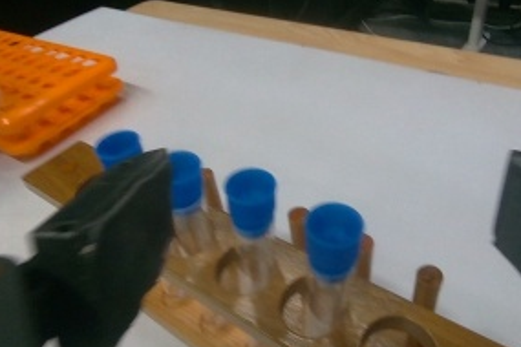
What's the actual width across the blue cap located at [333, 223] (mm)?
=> 14 mm wide.
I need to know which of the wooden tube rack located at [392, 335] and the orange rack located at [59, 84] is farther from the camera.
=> That's the orange rack.
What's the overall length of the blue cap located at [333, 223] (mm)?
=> Roughly 22 mm.
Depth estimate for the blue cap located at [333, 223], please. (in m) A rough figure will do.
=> I'd say 0.11 m.
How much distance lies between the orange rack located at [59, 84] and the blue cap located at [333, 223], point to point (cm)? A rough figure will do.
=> Roughly 34 cm in a straight line.
